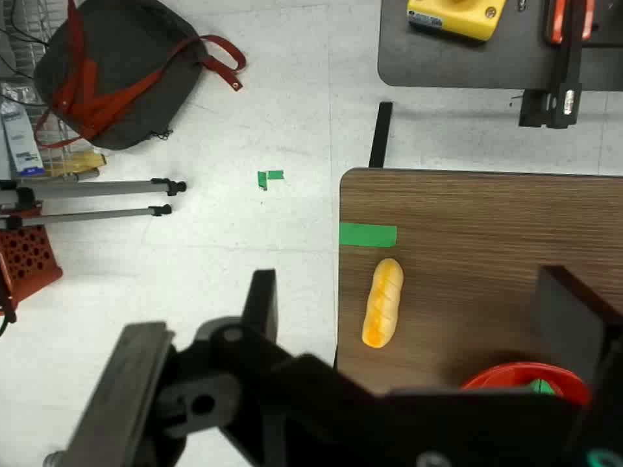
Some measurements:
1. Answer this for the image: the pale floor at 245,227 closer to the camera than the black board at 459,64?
No.
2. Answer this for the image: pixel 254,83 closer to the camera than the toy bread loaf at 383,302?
No.
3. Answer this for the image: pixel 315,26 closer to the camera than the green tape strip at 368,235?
No.
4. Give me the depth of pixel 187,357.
Roughly 109 mm.
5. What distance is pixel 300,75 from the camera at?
Roughly 1174 mm.
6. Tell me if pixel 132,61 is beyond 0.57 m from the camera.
Yes.
